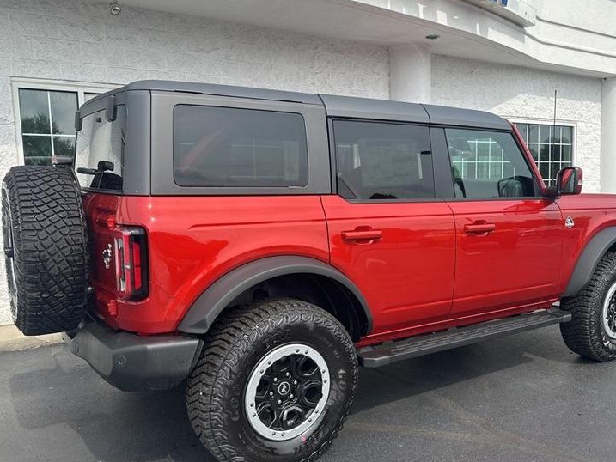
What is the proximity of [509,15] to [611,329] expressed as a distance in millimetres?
5706

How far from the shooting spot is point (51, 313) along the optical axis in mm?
2988

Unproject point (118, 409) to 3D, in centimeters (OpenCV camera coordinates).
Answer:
(-136, 129, 406)

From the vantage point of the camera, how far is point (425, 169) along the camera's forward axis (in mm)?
3803

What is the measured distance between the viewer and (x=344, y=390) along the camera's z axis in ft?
10.4

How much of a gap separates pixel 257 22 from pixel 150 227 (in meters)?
5.26

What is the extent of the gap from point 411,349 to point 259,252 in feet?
4.08

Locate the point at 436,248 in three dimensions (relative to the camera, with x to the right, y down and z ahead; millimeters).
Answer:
(854, 117, 3658)

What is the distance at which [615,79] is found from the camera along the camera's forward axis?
443 inches

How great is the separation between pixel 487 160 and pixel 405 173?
915 millimetres

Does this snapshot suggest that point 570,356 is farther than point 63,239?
Yes

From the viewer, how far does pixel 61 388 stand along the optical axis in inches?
178

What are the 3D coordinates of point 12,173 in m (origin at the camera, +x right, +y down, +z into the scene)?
(-1.61, -0.31, 3.16)

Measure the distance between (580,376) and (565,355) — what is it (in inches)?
21.9

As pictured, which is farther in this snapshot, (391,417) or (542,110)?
(542,110)

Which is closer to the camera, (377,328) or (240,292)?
(240,292)

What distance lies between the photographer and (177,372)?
280 cm

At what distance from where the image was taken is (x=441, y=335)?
3836 millimetres

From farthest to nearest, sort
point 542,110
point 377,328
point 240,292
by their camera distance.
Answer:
point 542,110, point 377,328, point 240,292

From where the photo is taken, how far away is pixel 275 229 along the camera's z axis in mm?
3094

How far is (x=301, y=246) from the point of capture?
3.16 meters

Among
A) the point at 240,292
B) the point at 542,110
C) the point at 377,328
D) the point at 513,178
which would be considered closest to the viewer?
the point at 240,292

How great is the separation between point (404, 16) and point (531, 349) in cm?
434
